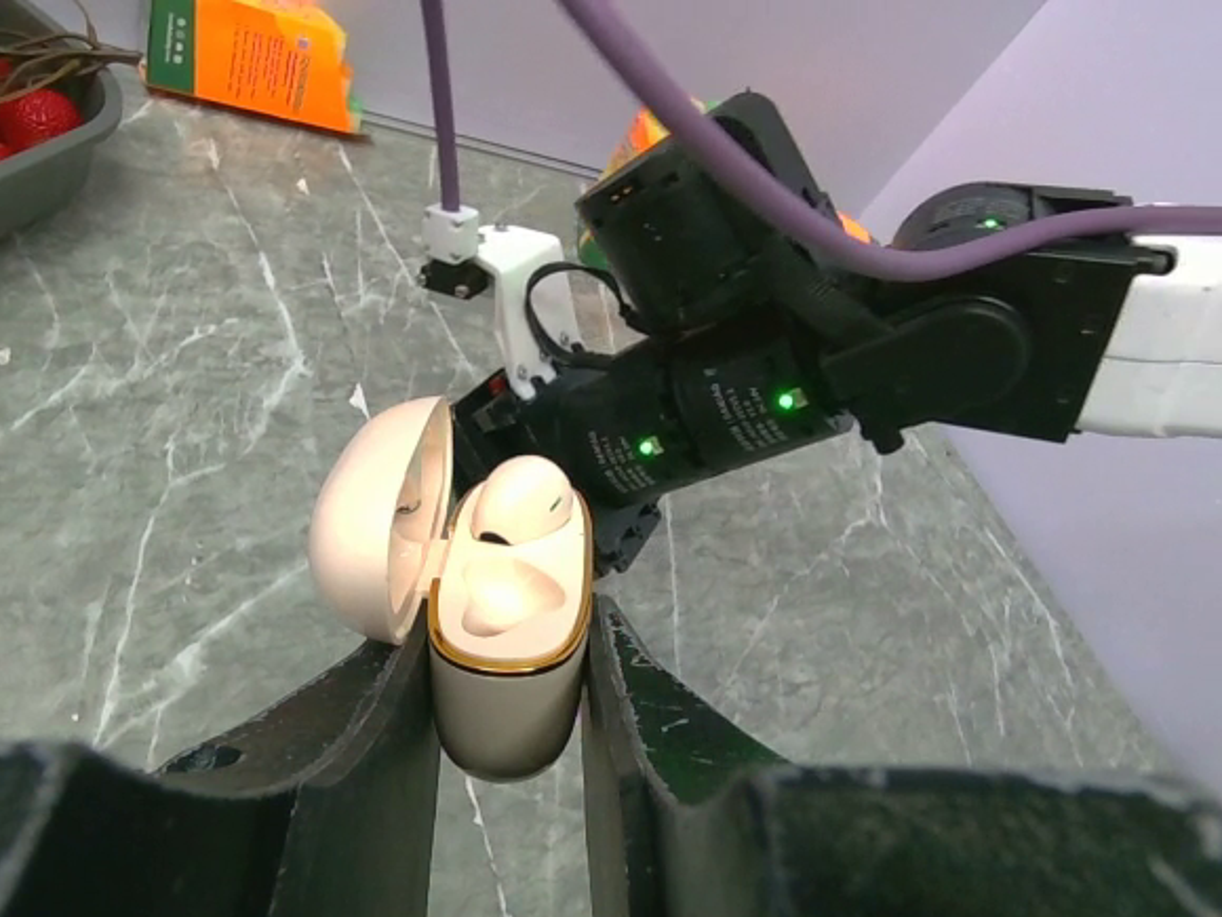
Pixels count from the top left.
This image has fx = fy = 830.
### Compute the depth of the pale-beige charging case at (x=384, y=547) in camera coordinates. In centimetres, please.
I'd say 10.5 centimetres.

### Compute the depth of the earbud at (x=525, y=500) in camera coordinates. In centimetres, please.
I'd say 12.9 centimetres.

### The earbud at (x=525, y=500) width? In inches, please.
0.6 inches

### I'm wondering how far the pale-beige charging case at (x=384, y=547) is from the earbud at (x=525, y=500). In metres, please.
Straight line: 0.030 metres.

